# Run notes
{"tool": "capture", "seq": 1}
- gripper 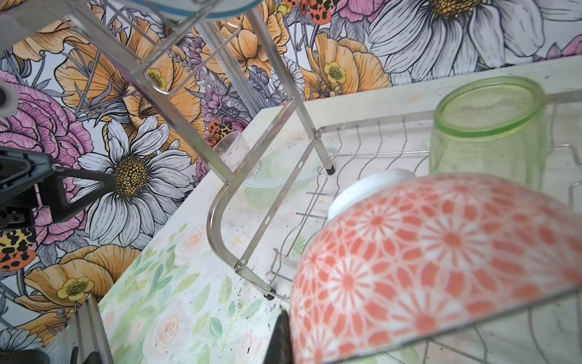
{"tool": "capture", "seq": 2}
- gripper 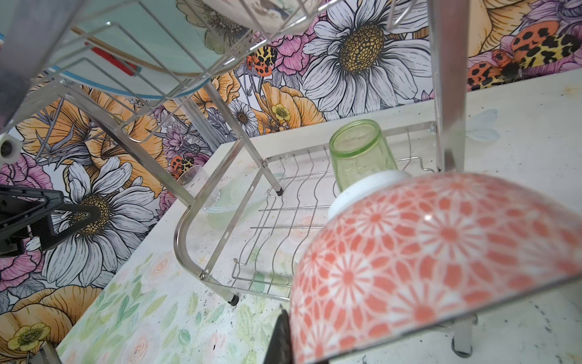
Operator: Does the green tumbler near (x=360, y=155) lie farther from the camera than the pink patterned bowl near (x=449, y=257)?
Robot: Yes
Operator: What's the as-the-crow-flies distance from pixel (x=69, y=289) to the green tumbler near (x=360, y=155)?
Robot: The distance separating pixel (x=69, y=289) and the green tumbler near (x=360, y=155) is roughly 79.8 cm.
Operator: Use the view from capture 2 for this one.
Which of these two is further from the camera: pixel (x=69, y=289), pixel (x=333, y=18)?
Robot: Of pixel (x=69, y=289) and pixel (x=333, y=18), the camera is farther from pixel (x=69, y=289).
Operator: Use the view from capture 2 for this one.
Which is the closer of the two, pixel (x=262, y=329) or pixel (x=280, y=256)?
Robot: Of pixel (x=280, y=256) and pixel (x=262, y=329), the one nearer the lens is pixel (x=262, y=329).
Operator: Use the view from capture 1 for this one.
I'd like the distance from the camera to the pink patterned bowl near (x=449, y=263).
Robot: The pink patterned bowl near (x=449, y=263) is at a depth of 4.7 cm.
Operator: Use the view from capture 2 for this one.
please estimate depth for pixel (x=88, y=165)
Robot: The range from the camera to pixel (x=88, y=165) is 63.8 cm.
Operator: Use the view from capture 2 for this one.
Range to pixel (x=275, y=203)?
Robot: The depth of pixel (x=275, y=203) is 49.4 cm.
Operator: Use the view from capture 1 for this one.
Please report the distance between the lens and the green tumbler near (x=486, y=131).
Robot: From where the picture was taken, the green tumbler near (x=486, y=131) is about 14.9 cm away.
